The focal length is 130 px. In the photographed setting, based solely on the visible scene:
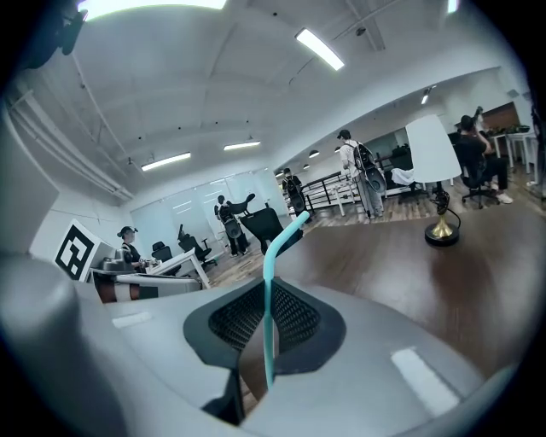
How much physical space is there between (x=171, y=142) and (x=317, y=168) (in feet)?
16.236

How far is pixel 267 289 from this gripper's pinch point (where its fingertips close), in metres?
0.013

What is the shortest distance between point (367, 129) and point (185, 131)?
16.727 feet

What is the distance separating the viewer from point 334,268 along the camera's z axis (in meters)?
0.401

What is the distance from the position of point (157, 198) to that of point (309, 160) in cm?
544.9

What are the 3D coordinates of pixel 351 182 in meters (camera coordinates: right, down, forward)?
(1.658, -0.665, 2.377)

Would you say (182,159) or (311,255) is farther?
(182,159)

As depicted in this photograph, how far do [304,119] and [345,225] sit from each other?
12.129 ft

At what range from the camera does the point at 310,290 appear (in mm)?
77

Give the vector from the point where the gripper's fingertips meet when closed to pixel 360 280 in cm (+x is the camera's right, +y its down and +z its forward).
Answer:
(25.8, 13.3, 19.3)

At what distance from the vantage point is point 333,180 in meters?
3.773

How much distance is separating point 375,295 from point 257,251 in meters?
2.847

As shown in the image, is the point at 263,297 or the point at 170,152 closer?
the point at 263,297

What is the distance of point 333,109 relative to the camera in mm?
2471

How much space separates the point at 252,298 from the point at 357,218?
2748 millimetres

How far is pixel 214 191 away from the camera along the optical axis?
390.6 cm

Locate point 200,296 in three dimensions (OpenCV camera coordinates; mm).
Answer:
(-43, 49, 64)

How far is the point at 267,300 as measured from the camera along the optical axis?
0.323 feet

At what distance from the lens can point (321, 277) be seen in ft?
1.273

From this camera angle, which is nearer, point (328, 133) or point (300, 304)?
point (300, 304)

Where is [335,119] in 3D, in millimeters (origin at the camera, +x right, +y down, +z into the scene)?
(1580, -2330, 2571)

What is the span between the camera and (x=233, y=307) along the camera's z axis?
6.7cm

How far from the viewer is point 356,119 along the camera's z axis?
223.1 centimetres

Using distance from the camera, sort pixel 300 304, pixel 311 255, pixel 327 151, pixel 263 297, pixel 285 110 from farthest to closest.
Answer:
pixel 327 151
pixel 285 110
pixel 311 255
pixel 263 297
pixel 300 304

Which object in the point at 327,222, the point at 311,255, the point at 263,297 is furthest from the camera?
the point at 327,222

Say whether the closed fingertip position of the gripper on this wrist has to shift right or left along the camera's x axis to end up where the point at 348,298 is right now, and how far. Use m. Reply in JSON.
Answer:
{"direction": "right", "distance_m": 0.053}

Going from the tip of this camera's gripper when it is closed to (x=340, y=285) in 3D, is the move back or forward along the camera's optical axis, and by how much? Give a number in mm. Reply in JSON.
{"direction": "forward", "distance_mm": 211}
